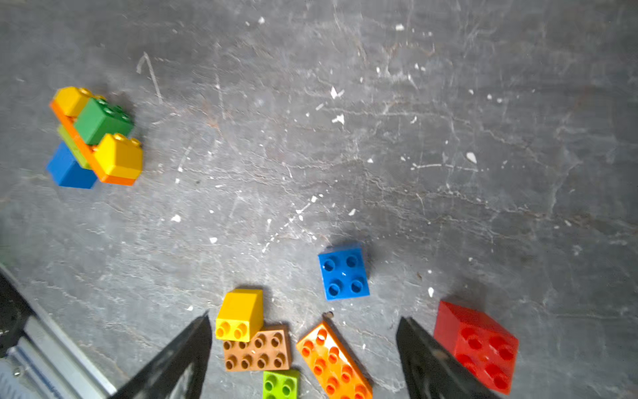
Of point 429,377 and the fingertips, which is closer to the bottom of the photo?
Point 429,377.
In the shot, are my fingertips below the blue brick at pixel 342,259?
Yes.
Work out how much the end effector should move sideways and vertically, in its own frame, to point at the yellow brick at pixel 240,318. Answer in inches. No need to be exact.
Left: 2 in / down: 3 in.
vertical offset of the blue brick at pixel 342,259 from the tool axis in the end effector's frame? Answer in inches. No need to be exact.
Down: 1 in.
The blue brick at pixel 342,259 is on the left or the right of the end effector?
Right.
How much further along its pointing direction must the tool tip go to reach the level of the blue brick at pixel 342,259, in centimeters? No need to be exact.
Roughly 7 cm.
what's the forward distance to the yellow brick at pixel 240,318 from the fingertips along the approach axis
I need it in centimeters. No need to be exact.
Roughly 7 cm.
